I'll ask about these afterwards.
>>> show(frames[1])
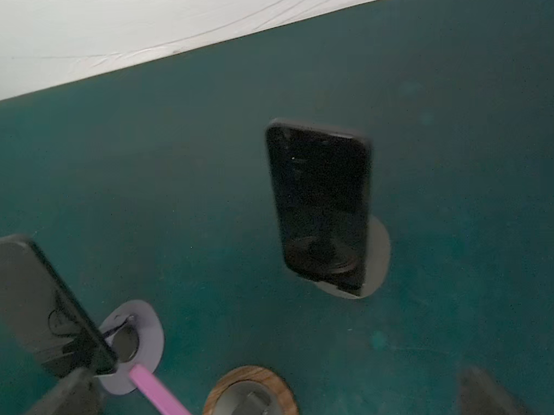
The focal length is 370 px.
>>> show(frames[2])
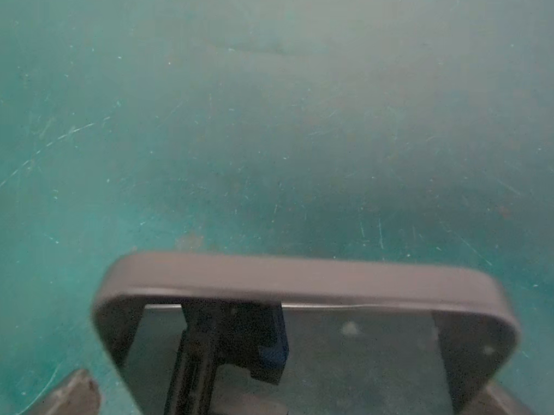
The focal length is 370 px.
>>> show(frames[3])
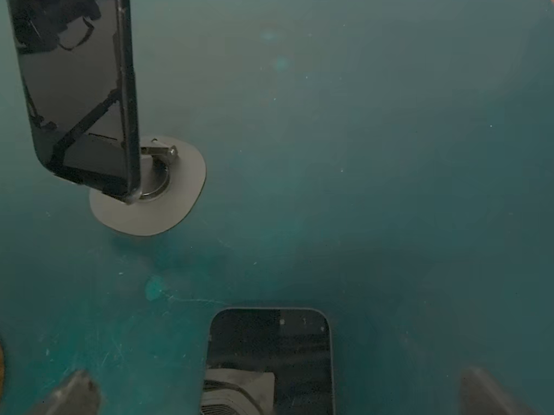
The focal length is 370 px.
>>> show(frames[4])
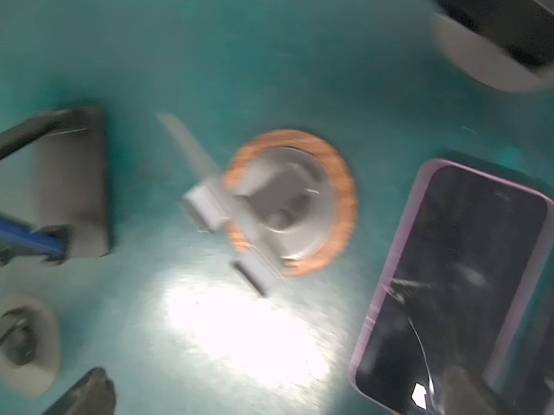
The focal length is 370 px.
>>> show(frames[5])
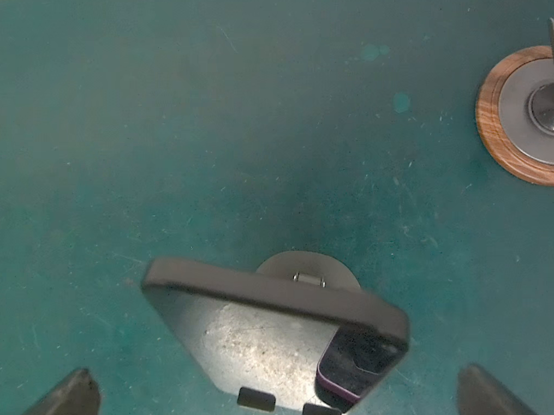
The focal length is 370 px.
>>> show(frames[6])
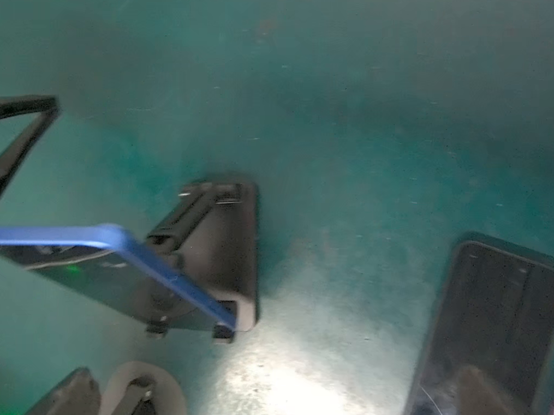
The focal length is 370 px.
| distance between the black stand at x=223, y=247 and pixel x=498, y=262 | 207 millimeters |
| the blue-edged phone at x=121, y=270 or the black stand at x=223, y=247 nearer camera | the blue-edged phone |
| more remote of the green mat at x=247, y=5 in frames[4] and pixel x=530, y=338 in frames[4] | the green mat at x=247, y=5 in frames[4] |
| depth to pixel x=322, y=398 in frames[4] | 258 millimeters |
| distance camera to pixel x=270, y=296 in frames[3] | 237 millimeters |
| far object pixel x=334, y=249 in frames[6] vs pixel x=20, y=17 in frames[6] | pixel x=20, y=17 in frames[6] |
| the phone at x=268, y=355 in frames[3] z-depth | 217 millimeters |
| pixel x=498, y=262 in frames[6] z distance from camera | 262 millimeters |
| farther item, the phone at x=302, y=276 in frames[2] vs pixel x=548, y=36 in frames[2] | pixel x=548, y=36 in frames[2] |
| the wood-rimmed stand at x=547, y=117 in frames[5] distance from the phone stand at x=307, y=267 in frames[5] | 186 millimeters |
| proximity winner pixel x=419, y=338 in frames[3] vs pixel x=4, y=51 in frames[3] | pixel x=419, y=338 in frames[3] |
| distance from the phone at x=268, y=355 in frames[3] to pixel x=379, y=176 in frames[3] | 145 millimeters |
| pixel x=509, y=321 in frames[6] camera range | 258 millimeters |
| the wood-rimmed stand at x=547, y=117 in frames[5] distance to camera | 243 millimeters |
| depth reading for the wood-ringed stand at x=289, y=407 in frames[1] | 342 millimeters |
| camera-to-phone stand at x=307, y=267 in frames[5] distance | 263 millimeters |
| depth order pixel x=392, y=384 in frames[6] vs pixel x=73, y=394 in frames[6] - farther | pixel x=392, y=384 in frames[6] |
